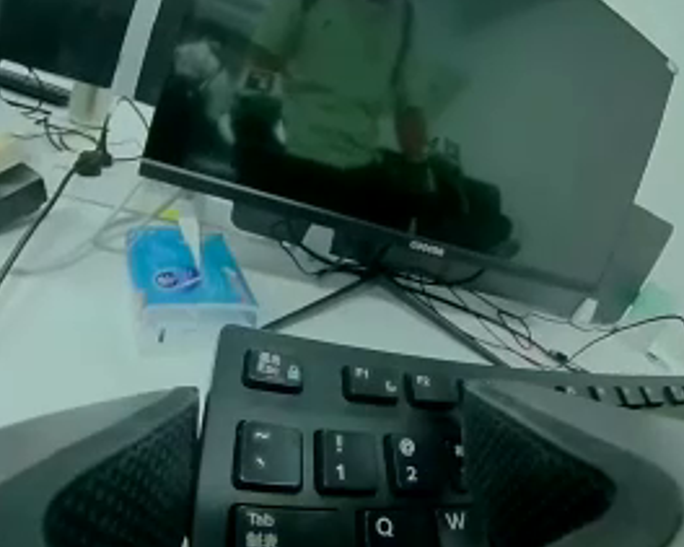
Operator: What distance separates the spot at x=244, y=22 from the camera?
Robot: I'd estimate 280 mm.
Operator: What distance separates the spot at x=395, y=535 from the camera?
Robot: I'd estimate 84 mm.
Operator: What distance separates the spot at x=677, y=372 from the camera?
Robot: I'd estimate 673 mm.
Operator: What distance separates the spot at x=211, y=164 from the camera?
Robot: I'd estimate 328 mm.
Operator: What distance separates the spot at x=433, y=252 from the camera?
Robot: I'd estimate 422 mm.
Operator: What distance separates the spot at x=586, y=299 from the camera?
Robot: I'd estimate 675 mm.
